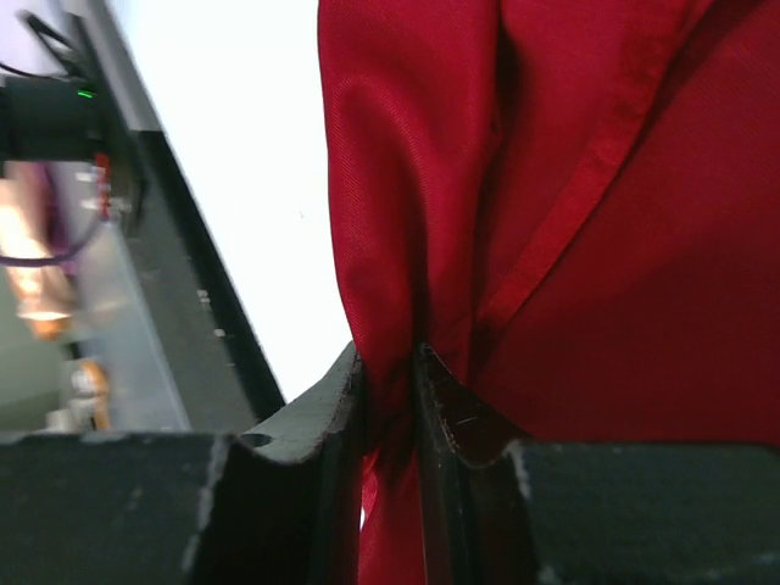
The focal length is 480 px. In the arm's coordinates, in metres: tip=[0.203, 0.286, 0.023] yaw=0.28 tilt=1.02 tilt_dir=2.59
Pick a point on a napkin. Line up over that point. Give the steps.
Napkin: at (536, 207)
Where the gripper would land: (419, 341)
Error right in the picture ≈ 0.041 m
Error up in the picture ≈ 0.043 m
Picture right, in the arm's axes = (cos(yaw), sin(yaw)) = (cos(0.28), sin(0.28)) = (0.961, 0.276)
Picture up, in the arm's axes = (-sin(yaw), cos(yaw)) = (-0.276, 0.961)
Move = error right × picture right + error up × picture up = 0.041 × (0.961, 0.276) + 0.043 × (-0.276, 0.961) = (0.028, 0.053) m
New position = tip + move = (0.203, 0.286) + (0.028, 0.053) = (0.231, 0.339) m
Distance to move = √(0.028² + 0.053²) = 0.060 m
Lined up to begin with (within 0.02 m)? 0.060 ≥ 0.02, so no
